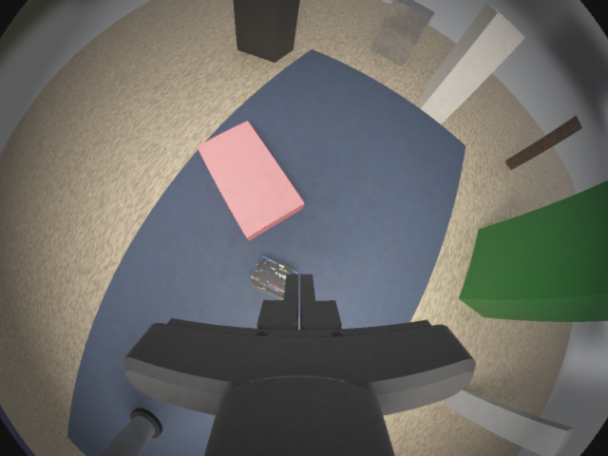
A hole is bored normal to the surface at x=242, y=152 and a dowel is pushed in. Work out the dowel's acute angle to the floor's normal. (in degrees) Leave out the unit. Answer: 0
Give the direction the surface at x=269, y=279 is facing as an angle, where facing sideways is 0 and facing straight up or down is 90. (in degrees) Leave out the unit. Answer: 90
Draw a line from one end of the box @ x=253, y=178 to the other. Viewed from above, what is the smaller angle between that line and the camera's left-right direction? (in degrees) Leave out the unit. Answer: 57
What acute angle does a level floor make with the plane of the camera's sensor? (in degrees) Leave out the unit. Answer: 15
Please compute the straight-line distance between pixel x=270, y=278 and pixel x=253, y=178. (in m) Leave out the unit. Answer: 0.207
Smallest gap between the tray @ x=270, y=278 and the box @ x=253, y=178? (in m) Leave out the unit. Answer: 0.044
